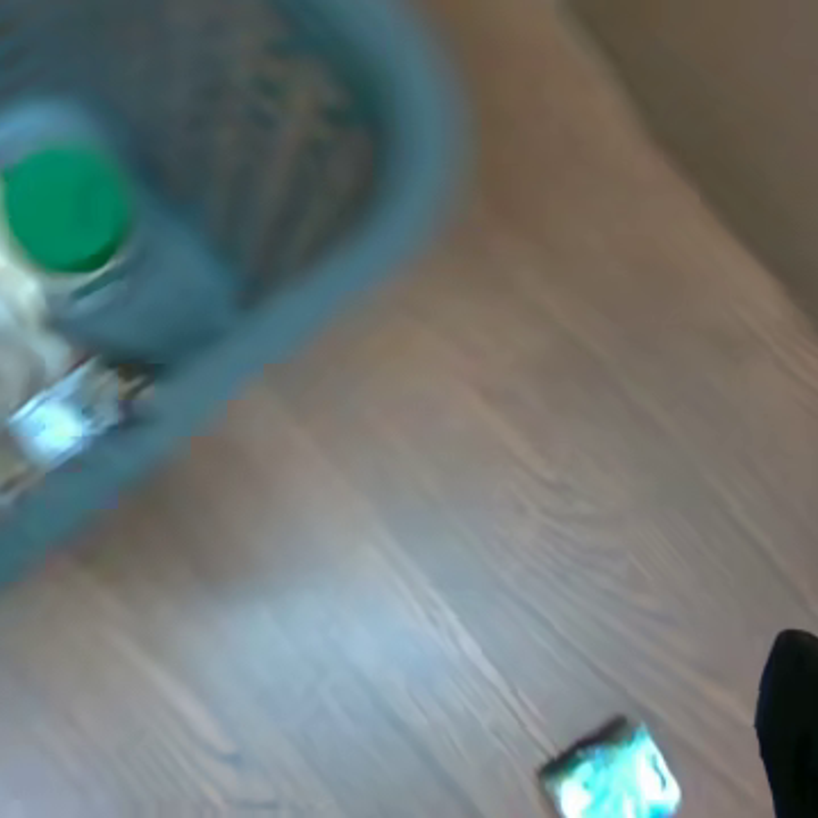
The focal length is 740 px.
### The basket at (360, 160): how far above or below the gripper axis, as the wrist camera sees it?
Up: 0.035 m

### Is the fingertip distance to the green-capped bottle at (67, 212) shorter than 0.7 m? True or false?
True

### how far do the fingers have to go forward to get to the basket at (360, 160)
0.215 m

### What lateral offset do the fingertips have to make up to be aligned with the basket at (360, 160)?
Right: 0.008 m

